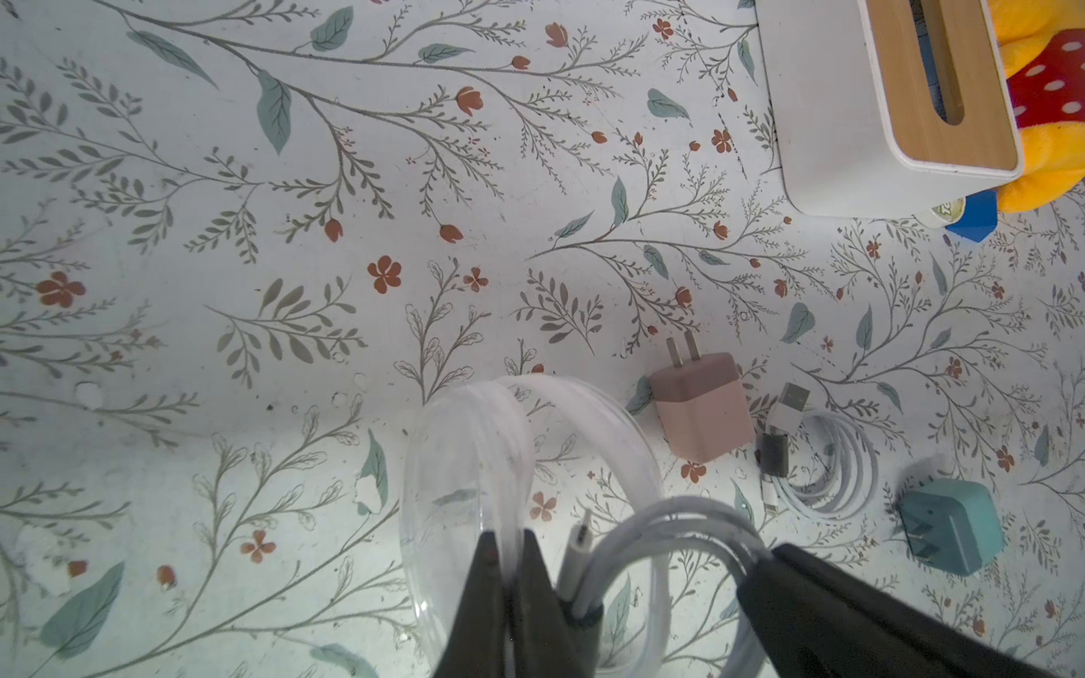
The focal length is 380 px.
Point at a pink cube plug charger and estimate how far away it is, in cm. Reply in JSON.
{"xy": [702, 410], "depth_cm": 19.2}
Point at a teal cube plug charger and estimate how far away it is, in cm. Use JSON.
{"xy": [950, 531], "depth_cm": 22.6}
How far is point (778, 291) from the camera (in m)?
0.24
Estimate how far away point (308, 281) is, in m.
0.17
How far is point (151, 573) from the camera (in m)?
0.15
